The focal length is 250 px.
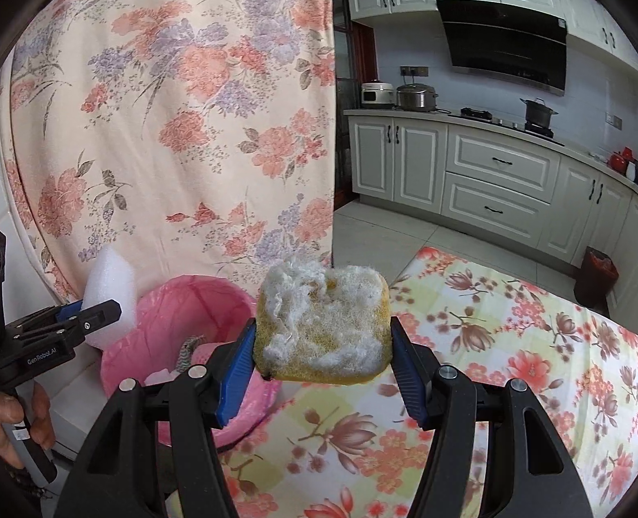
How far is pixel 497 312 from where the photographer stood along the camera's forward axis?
0.311m

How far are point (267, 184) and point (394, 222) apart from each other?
1.420 m

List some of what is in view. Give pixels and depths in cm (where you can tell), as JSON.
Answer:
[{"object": "pot", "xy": [537, 112]}, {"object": "worn yellow sponge", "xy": [324, 322], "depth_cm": 9.7}, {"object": "range hood", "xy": [502, 36]}, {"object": "dark red bin", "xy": [596, 277]}, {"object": "floral table", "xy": [506, 359], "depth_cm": 24.6}]

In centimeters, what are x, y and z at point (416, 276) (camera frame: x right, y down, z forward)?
(16.3, 2.9, 40.2)

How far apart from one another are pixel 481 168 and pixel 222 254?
1.495 meters

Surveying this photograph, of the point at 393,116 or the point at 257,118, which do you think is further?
the point at 393,116

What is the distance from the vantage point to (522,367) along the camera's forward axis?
8.99 inches

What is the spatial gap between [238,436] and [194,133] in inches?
16.91

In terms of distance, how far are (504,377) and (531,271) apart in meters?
1.443

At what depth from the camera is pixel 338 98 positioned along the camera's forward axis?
1810 millimetres

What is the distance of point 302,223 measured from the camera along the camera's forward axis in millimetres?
625

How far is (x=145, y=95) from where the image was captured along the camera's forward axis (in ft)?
0.855

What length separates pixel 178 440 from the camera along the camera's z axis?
1.67 inches

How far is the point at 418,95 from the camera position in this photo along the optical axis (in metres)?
1.348

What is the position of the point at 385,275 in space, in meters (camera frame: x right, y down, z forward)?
(0.362, 0.087, 1.332)

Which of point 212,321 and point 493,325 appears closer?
point 493,325

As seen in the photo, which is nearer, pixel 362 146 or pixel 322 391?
pixel 322 391

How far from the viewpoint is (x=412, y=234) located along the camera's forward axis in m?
1.614
